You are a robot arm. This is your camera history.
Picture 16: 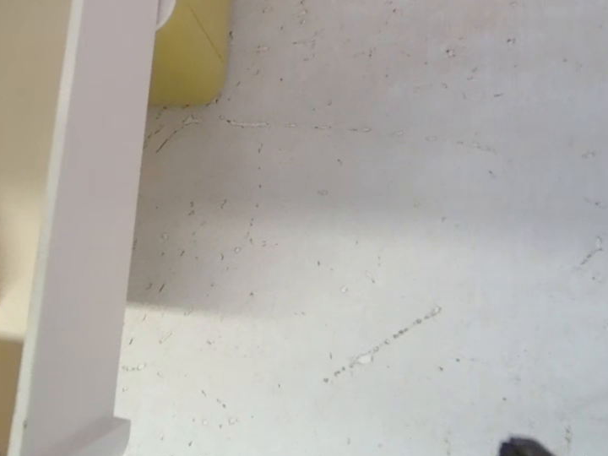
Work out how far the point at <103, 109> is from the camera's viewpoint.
14.9 cm
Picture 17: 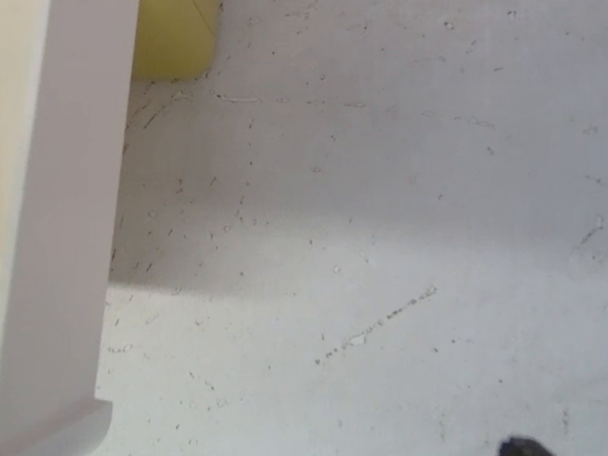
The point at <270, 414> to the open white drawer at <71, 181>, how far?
13.4 cm
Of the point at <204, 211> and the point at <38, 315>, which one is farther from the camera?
the point at <204, 211>
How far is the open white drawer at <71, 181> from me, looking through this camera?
14.0 cm
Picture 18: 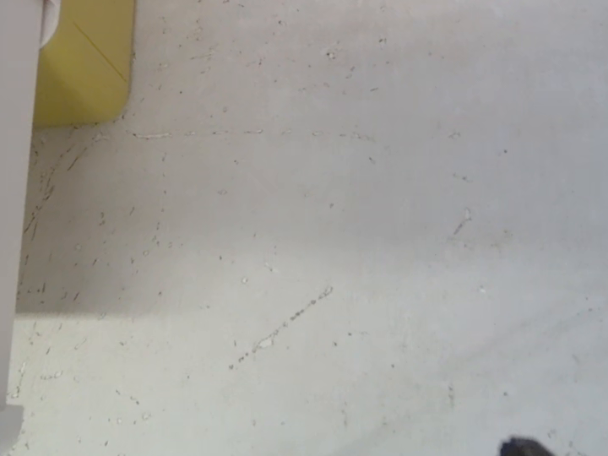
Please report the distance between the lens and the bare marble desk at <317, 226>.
26.1 cm
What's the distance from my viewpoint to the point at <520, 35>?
26.8 cm
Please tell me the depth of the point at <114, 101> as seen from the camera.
26.4 cm
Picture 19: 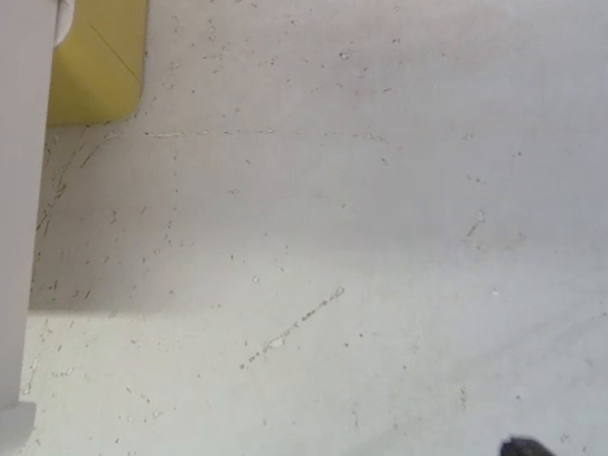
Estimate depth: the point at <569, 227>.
25.3 cm
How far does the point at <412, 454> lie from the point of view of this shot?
24.4 cm
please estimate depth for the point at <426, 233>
25.7 cm
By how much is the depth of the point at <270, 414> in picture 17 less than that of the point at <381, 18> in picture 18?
3.8 cm
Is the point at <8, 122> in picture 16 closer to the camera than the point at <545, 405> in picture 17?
yes
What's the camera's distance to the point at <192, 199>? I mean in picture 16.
26.1 cm
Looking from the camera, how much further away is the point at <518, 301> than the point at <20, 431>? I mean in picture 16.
11.8 cm
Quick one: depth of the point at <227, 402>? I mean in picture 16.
24.9 cm
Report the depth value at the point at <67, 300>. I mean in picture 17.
14.6 cm
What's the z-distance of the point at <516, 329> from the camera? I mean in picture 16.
24.2 cm
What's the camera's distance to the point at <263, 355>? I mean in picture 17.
24.0 cm
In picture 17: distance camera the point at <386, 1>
25.0 cm
